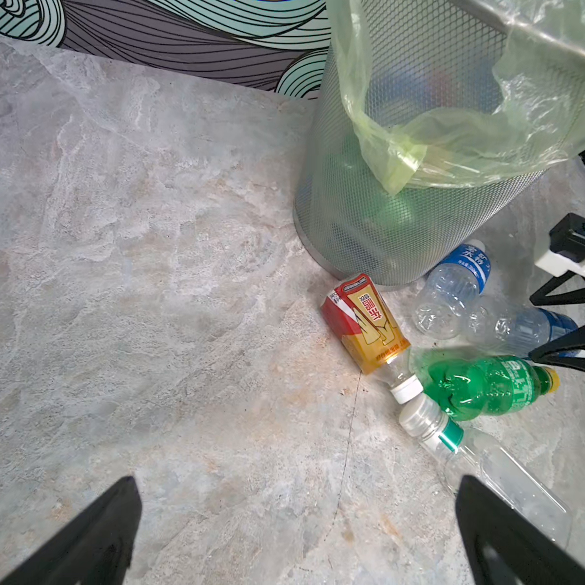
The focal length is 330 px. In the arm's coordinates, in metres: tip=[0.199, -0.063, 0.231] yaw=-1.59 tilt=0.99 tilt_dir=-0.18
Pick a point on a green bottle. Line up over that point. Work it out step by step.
Green bottle: pixel (492, 386)
Going straight down, the gripper lands at: (233, 495)
Gap right in the picture ≈ 0.254 m
Gap up in the picture ≈ 0.090 m
Picture right, in the arm's axes = (cos(yaw), sin(yaw)) = (cos(-1.59), sin(-1.59)) = (-0.019, -1.000)
Picture up, in the arm's axes = (-sin(yaw), cos(yaw)) = (1.000, -0.019)
Move = gap right × picture right + gap up × picture up = 0.254 × (-0.019, -1.000) + 0.090 × (1.000, -0.019) = (0.085, -0.256) m
New position = tip + move = (0.199, -0.063) + (0.085, -0.256) = (0.284, -0.319) m
Length of the move = √(0.085² + (-0.256)²) = 0.270 m
Lined up to begin with (within 0.02 m)? 0.270 ≥ 0.02, so no
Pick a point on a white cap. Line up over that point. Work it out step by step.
White cap: pixel (407, 388)
Going straight down, the gripper lands at: (233, 495)
Gap right in the picture ≈ 0.163 m
Gap up in the picture ≈ 0.086 m
Picture right, in the arm's axes = (cos(yaw), sin(yaw)) = (cos(-1.59), sin(-1.59)) = (-0.019, -1.000)
Picture up, in the arm's axes = (-sin(yaw), cos(yaw)) = (1.000, -0.019)
Move = gap right × picture right + gap up × picture up = 0.163 × (-0.019, -1.000) + 0.086 × (1.000, -0.019) = (0.083, -0.165) m
New position = tip + move = (0.199, -0.063) + (0.083, -0.165) = (0.282, -0.228) m
Length of the move = √(0.083² + (-0.165)²) = 0.185 m
Lined up to begin with (within 0.02 m)? 0.185 ≥ 0.02, so no
